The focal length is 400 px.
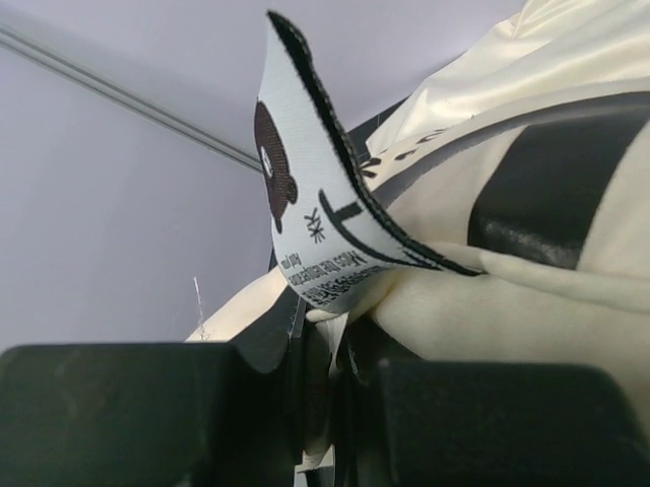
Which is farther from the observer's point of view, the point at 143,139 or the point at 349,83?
the point at 143,139

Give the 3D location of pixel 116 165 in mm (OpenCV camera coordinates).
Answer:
(-443, -163, 832)

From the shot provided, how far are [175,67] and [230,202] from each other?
32.5 cm

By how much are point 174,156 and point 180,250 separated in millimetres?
221

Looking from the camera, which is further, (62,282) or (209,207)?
(209,207)

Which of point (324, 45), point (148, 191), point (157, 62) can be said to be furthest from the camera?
point (148, 191)

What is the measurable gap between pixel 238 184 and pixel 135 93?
0.30m

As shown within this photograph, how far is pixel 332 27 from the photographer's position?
648 millimetres

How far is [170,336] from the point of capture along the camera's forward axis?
0.82 meters

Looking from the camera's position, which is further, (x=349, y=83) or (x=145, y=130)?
(x=145, y=130)

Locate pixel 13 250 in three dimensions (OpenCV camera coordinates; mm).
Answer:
(-552, 13, 694)

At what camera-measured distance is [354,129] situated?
86.3cm

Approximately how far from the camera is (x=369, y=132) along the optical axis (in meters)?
0.82

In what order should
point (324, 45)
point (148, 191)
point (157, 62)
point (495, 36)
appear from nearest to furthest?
point (495, 36)
point (324, 45)
point (157, 62)
point (148, 191)

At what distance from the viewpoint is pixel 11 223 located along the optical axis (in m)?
0.70

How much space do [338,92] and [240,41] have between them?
20.6 cm

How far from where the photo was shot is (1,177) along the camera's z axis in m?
0.71

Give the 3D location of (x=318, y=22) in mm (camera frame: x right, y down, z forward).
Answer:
(-13, -359, 644)

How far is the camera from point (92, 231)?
777mm

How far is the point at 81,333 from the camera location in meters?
0.73

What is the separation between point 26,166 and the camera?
2.407 feet

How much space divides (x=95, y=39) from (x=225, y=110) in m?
0.27

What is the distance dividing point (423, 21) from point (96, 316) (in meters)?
0.77
